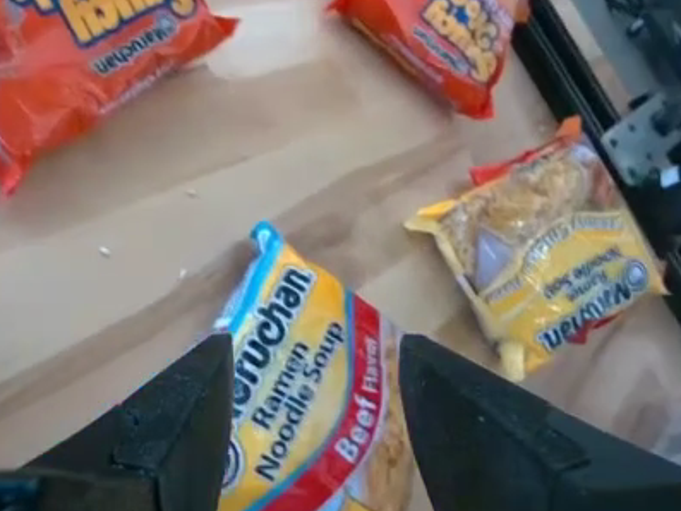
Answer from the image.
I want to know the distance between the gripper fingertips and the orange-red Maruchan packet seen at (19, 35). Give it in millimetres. 174 mm.
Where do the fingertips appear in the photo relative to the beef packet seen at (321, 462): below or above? Above.
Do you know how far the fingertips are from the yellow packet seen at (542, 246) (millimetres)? 260 mm.
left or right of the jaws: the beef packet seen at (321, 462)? Right.
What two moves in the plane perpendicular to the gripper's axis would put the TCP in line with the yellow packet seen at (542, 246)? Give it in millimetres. Right by 149 mm; down by 46 mm.
